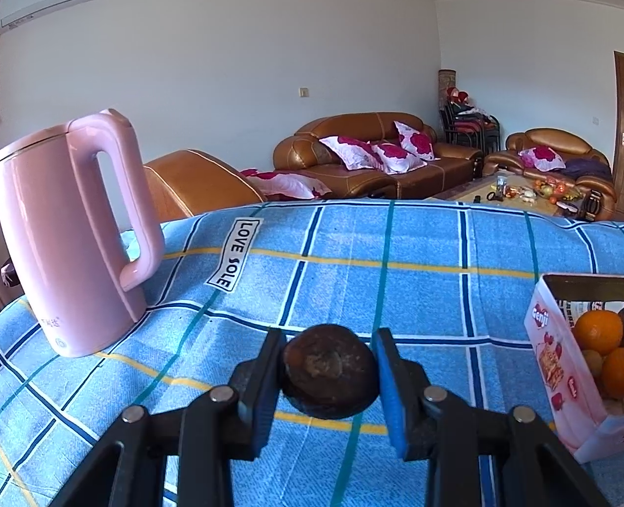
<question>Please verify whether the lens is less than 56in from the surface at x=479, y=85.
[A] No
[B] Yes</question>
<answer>[A]</answer>
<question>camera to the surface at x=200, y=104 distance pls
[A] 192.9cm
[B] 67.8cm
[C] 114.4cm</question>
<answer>[A]</answer>
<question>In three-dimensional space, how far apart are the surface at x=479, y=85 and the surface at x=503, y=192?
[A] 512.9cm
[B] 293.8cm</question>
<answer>[B]</answer>
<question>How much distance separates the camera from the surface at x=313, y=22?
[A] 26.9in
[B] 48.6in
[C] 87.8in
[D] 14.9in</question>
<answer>[C]</answer>
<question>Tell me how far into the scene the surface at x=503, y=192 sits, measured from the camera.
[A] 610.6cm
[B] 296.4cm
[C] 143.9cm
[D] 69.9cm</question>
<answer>[C]</answer>
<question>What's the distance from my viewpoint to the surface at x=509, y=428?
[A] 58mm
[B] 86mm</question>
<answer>[A]</answer>
